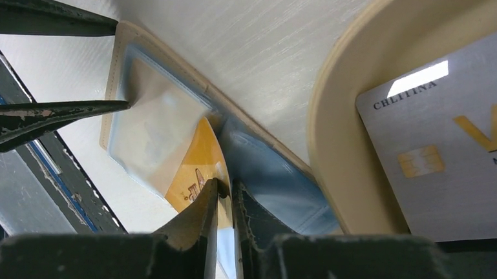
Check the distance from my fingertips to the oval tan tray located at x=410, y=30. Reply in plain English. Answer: Roughly 102 millimetres.
